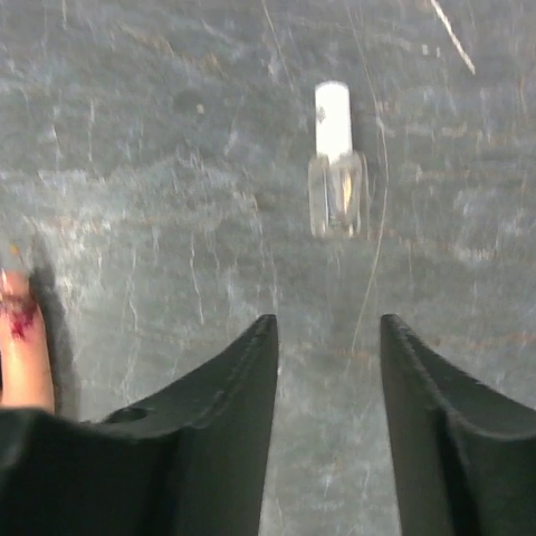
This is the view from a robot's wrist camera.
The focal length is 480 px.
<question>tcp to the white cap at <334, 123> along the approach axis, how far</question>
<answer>11.3 cm</answer>
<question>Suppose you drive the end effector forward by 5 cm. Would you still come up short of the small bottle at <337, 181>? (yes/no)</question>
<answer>yes</answer>
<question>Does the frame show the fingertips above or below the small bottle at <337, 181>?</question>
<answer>below</answer>
